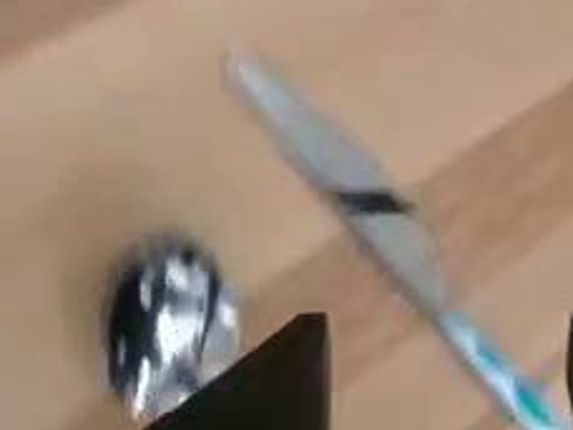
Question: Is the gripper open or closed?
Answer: The gripper appears to be open.

Question: distance camera the spot at pixel x=521, y=368
Give it in m.
Answer: Estimated at 0.306 meters.

Question: How far is it from the spot at pixel x=521, y=368 over to the knife at pixel x=393, y=240? Give it in m.
Answer: approx 0.081 meters

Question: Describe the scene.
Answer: A blurry view of a light wooden surface with a silver-bladed knife that has a teal and white patterned handle lying diagonally. A shiny, rounded, metallic object is at the lower left. Dark gripper parts show at the bottom and right edges.

Question: Depth order question: does the spot at pixel x=365, y=164 come after the spot at pixel x=59, y=21 going away from the camera? Reply YES or NO.
Answer: YES

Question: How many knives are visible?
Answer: One knife.

